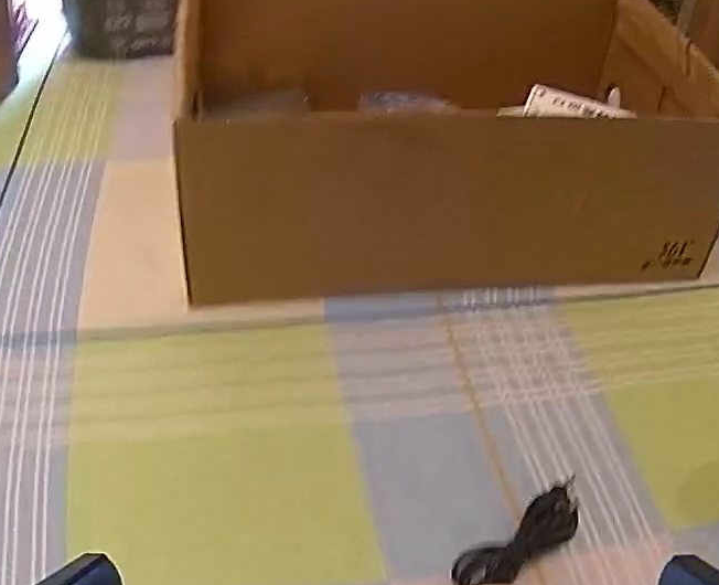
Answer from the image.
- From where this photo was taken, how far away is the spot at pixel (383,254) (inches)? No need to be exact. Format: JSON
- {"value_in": 19}
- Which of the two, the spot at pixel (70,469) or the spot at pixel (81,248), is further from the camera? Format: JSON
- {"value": "spot at pixel (81,248)"}
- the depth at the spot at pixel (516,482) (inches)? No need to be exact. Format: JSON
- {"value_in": 16}
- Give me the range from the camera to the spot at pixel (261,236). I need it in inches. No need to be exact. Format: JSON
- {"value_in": 18}
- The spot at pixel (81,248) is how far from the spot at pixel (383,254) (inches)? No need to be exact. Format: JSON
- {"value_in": 8}
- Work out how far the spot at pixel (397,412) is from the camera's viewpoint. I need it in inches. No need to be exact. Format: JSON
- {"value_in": 17}
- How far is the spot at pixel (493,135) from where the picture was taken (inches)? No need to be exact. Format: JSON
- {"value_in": 17}
